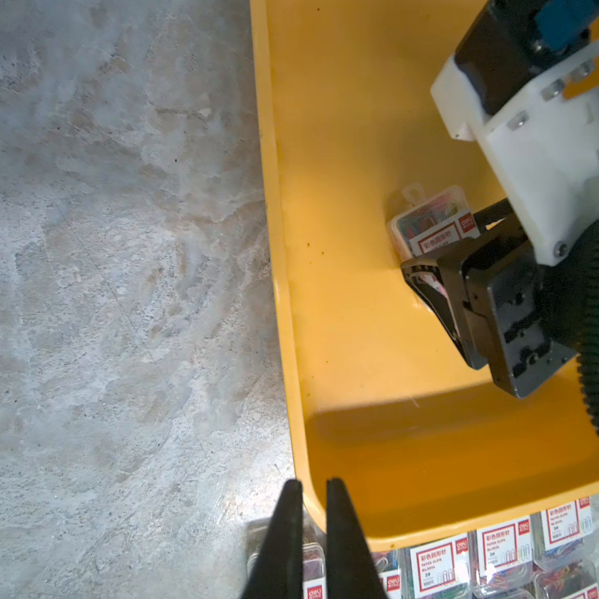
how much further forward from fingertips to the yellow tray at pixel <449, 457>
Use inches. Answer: 4.4 in from the fingertips.
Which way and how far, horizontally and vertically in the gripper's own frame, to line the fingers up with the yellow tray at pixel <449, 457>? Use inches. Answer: You'd move 3.8 in right and 4.8 in down.
